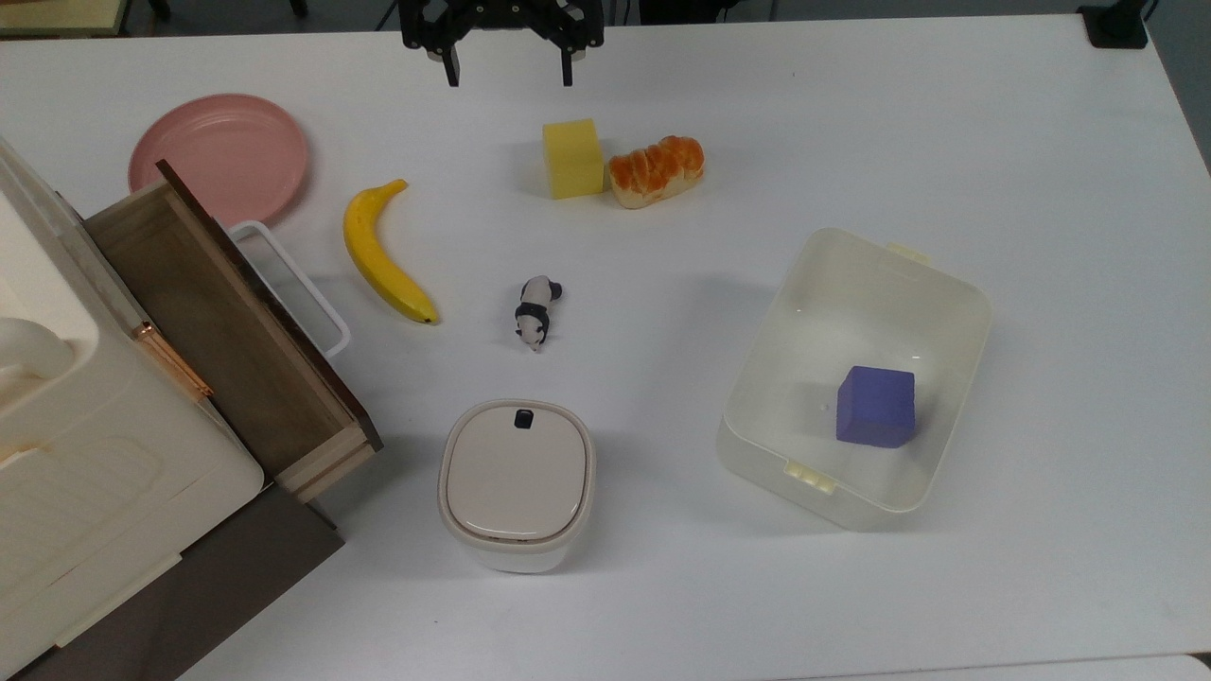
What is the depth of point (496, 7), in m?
0.615
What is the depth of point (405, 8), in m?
0.615
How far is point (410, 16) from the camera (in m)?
0.622
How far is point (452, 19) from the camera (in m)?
0.635
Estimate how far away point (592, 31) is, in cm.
63.4
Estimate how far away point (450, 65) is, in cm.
67.0
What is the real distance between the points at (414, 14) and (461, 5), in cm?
3.6
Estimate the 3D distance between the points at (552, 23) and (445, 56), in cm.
9.2
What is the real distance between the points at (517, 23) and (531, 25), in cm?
1.4
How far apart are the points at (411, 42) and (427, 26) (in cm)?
1.8
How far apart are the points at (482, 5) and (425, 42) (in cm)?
7.0
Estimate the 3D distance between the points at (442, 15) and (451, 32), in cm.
2.8
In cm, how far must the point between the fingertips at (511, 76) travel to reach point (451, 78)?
4.9
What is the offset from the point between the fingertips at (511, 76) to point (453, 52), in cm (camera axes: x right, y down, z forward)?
-4.4, -1.3, -1.9
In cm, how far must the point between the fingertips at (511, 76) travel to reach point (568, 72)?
5.2
